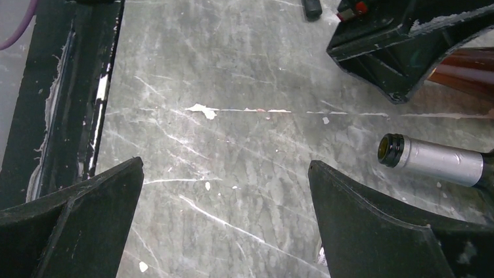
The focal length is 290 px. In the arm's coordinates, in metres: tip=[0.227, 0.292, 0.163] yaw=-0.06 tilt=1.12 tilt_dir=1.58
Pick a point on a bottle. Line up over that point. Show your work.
Bottle: pixel (476, 169)
Spot straight below the gripper: (250, 183)
Offset right in the picture ≈ 0.178 m
Offset up in the picture ≈ 0.006 m
Picture right, in the arm's axes = (cos(yaw), sin(yaw)) = (cos(-0.06), sin(-0.06)) = (0.998, -0.060)
Picture up, in the arm's axes = (-sin(yaw), cos(yaw)) = (0.060, 0.998)
Move = offset right × picture right + offset up × picture up = 0.178 × (0.998, -0.060) + 0.006 × (0.060, 0.998) = (0.178, -0.005) m
Target = tip + move = (0.227, 0.292) + (0.178, -0.005) = (0.405, 0.287) m
Distance to move = √(0.178² + (-0.005)²) = 0.178 m
Lined up to begin with (within 0.02 m)? 0.178 ≥ 0.02, so no
